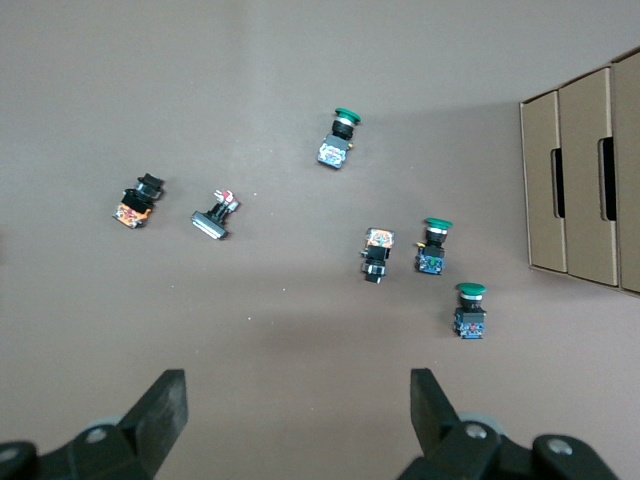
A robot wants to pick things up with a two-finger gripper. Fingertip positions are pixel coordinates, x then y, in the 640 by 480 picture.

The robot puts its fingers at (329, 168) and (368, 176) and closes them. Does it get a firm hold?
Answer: No

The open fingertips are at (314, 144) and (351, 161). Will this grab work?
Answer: Yes

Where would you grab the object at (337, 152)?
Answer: [[320, 132], [359, 148]]

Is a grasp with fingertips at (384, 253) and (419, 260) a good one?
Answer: No

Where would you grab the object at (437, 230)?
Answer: [[413, 241], [448, 249]]

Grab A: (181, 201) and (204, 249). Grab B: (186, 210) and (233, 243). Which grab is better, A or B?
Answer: B

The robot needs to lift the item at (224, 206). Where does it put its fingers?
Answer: [[207, 191], [227, 240]]

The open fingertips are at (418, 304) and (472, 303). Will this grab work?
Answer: No

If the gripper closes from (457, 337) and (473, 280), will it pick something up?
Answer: Yes

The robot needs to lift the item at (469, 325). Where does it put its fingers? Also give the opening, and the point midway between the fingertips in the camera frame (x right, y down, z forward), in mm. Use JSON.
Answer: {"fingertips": [[441, 308], [494, 311]], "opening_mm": 83, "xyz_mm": [218, 102, 579]}

